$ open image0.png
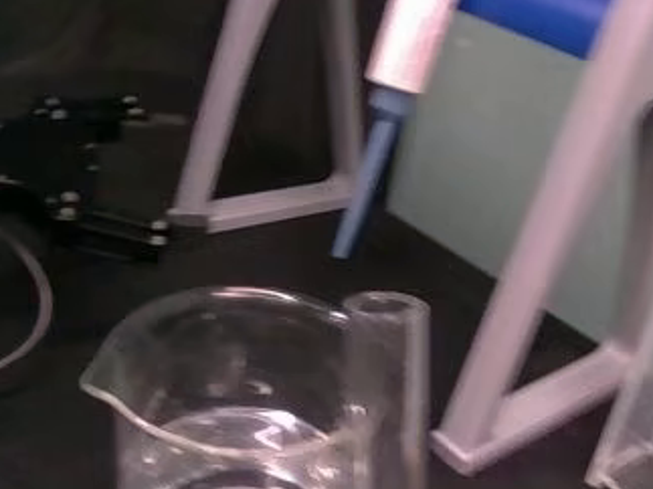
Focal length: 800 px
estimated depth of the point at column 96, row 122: 44.7cm
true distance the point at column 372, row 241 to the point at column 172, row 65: 39.1cm
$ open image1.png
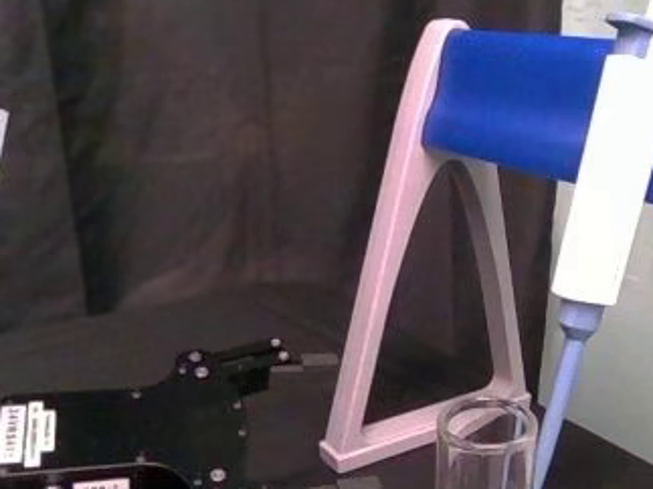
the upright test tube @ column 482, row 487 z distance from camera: 13.3cm
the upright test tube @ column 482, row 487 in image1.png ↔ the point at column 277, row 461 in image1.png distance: 41.0cm
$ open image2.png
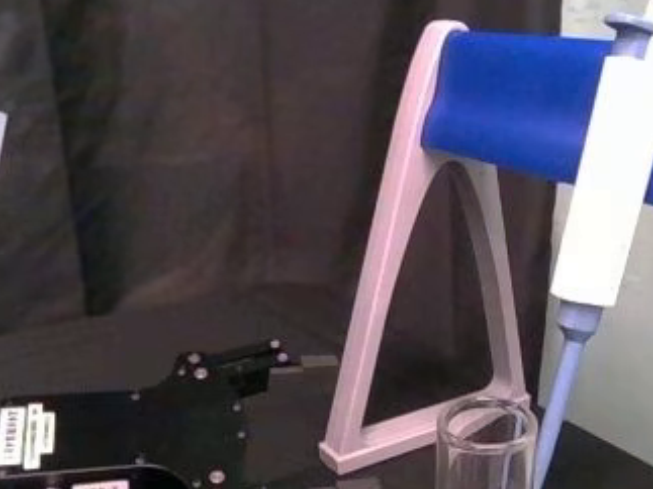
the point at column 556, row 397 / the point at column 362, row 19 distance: 53.4cm
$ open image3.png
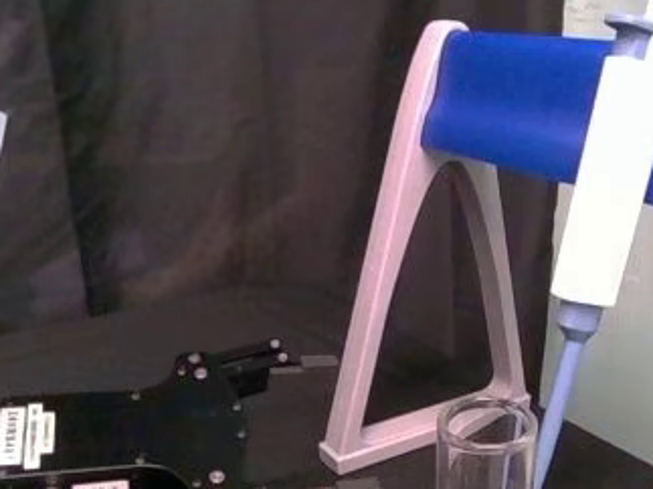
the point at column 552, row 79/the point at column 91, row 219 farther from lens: the point at column 91, row 219
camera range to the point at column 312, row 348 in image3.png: 69.8cm
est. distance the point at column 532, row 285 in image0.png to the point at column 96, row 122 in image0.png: 24.9cm
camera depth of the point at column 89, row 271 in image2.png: 76.4cm
